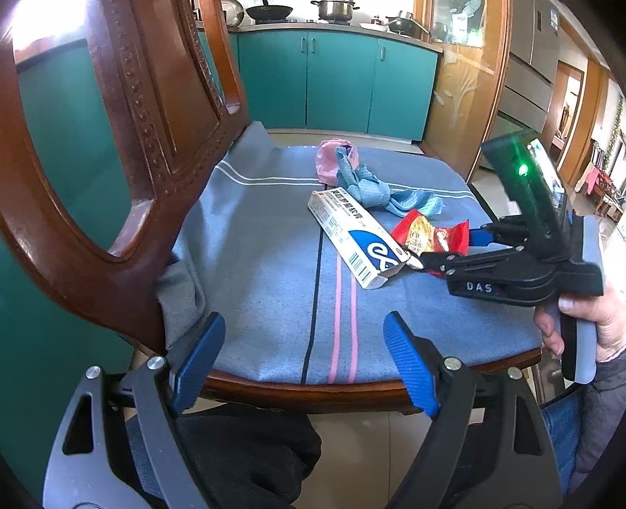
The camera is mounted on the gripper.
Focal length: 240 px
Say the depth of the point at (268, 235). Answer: ~26.5 centimeters
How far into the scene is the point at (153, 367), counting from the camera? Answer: ~6.5 centimeters
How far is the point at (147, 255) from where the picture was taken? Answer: ~14.6 centimeters
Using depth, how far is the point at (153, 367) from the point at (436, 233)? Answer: ~23.8 centimeters
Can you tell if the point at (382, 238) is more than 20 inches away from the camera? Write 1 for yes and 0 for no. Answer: 0
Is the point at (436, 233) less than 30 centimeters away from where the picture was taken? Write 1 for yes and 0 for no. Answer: 1
